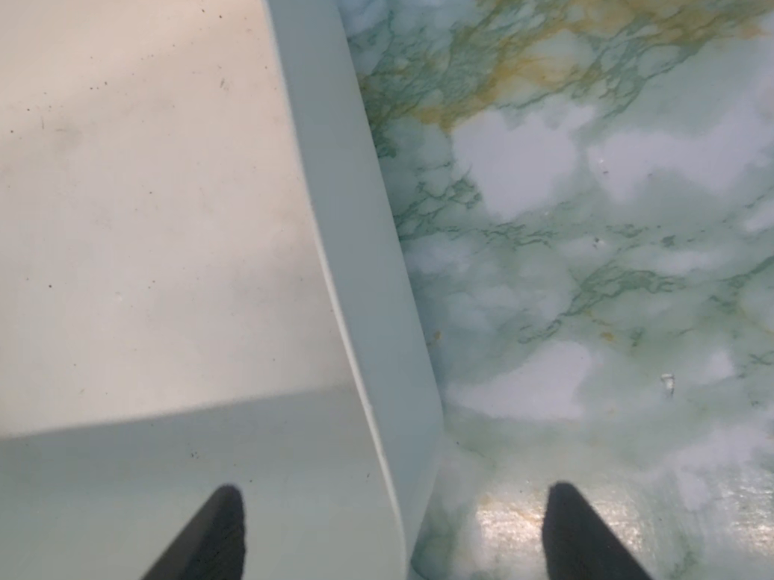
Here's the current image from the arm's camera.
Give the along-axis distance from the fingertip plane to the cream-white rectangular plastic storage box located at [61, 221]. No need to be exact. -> Something like 187 mm.
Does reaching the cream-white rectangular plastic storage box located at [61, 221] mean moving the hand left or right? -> The answer is left.
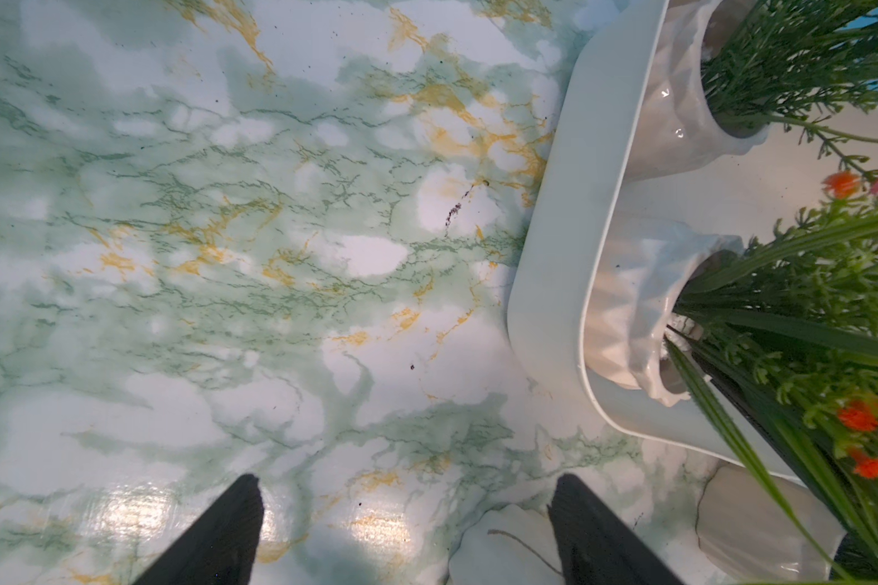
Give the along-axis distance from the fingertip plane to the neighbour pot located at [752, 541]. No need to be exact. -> Something like 118 mm.
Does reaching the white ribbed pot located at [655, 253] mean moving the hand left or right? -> The answer is right.
